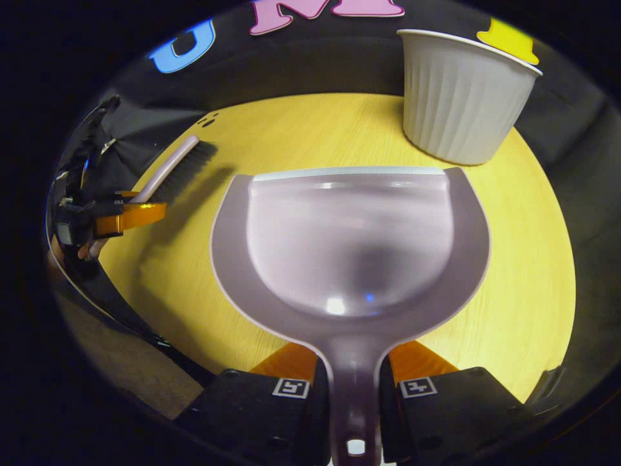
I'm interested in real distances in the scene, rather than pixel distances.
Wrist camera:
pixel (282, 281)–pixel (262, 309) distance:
3.9 centimeters
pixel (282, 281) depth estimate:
16.9 centimeters
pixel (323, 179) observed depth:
18.0 centimeters
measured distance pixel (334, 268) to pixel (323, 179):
8.9 centimeters
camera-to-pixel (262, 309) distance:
13.4 centimeters
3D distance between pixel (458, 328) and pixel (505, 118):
26.6 centimeters
